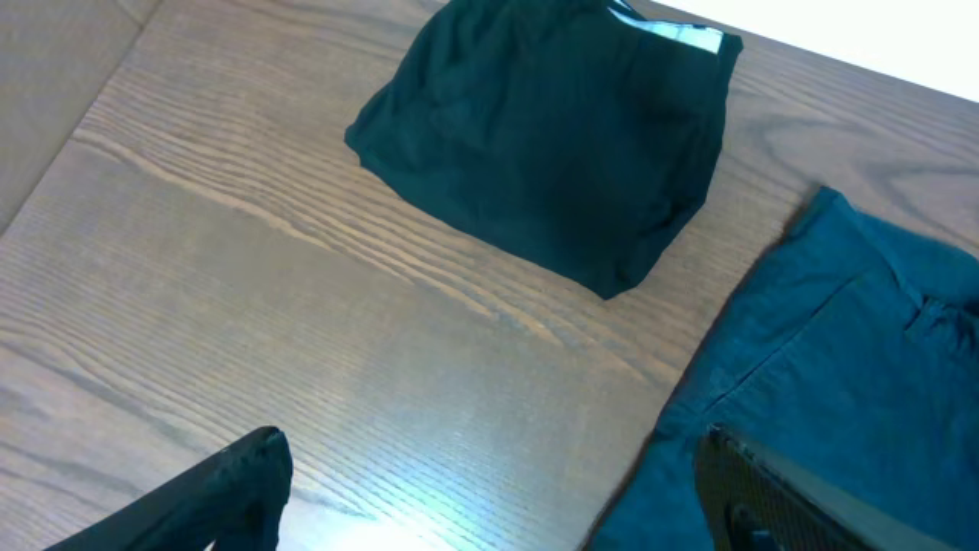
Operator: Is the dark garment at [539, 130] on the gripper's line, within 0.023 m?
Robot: No.
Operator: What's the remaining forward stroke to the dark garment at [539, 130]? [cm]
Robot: 36.6
